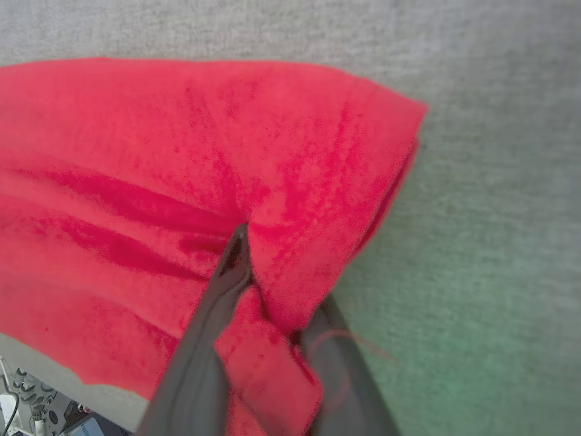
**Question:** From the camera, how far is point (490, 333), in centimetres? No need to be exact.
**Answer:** 8 centimetres.

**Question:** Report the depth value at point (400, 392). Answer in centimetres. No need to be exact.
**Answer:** 9 centimetres.

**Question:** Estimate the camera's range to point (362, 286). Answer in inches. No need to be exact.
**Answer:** 3 inches.

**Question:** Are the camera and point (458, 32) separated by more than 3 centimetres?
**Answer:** Yes.

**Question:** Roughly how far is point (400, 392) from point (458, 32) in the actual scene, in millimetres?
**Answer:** 93 millimetres.

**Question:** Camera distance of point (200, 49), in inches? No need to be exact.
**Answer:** 3 inches.

